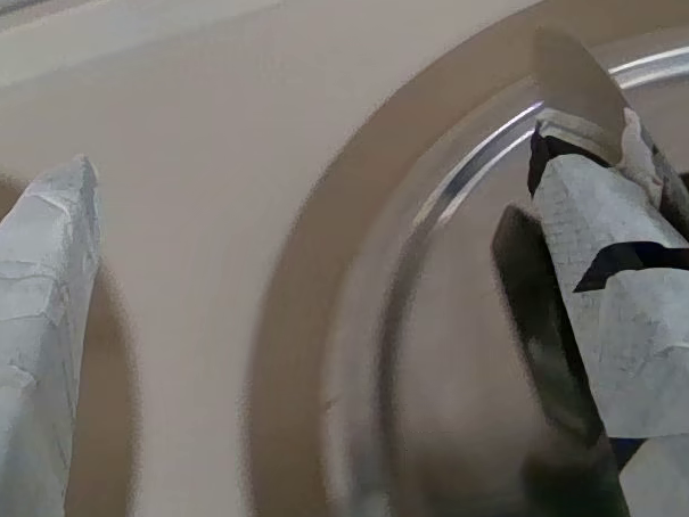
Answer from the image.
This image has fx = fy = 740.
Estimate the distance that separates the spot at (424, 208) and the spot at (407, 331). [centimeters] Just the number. 3.8
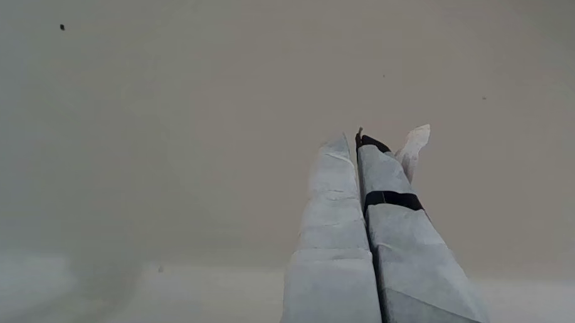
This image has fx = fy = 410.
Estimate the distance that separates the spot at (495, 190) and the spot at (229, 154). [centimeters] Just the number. 14.9
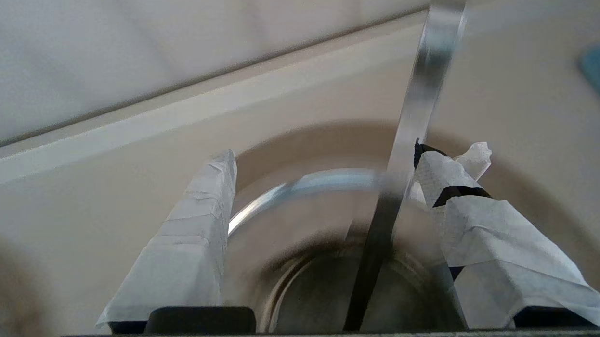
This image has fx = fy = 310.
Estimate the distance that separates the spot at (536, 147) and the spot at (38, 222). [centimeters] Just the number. 40.5
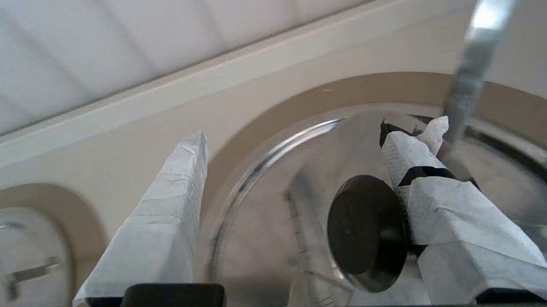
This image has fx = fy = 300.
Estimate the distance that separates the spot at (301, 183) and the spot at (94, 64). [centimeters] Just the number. 24.0
